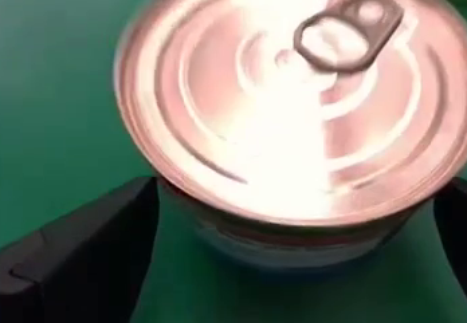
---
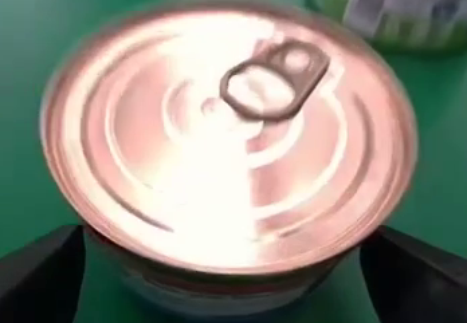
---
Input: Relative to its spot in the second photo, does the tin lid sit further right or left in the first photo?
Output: Right.
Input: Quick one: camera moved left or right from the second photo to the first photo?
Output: Left.
